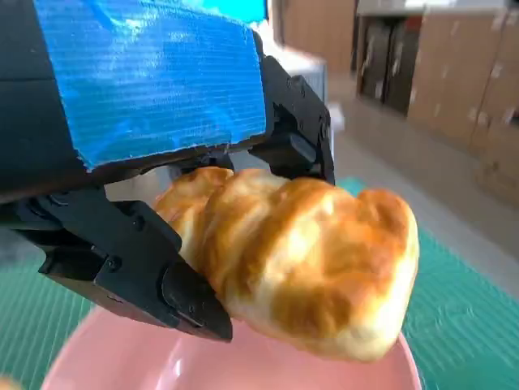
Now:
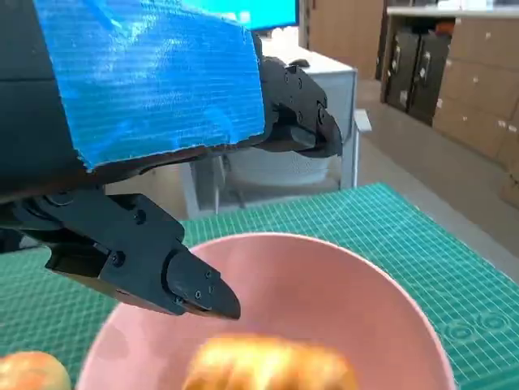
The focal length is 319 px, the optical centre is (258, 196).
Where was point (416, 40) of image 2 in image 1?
[387, 35]
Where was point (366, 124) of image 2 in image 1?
[341, 116]
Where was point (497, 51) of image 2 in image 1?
[463, 44]
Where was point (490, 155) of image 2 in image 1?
[461, 145]
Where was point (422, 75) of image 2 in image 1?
[395, 69]
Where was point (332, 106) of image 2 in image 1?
hidden
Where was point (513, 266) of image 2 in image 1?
[485, 251]
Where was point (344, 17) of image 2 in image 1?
[317, 12]
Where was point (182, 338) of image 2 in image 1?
[151, 348]
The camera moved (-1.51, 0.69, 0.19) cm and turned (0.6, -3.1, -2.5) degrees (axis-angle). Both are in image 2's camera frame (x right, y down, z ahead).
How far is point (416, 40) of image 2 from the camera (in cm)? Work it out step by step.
In image 1: (387, 35)
Lens distortion: small
Corrected for the turn = (387, 35) rotated by (-0.6, 3.1, 2.5) degrees = (414, 42)
Disparity in x = 414 - 416 = -2 px, too small to triangulate
Estimated depth ~ 262.2 cm
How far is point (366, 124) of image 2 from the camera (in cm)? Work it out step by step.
In image 1: (341, 116)
Lens distortion: small
Corrected for the turn = (341, 116) rotated by (-0.6, 3.1, 2.5) degrees = (363, 122)
Disparity in x = 363 - 366 = -3 px, too small to triangulate
Estimated depth ~ 106.8 cm
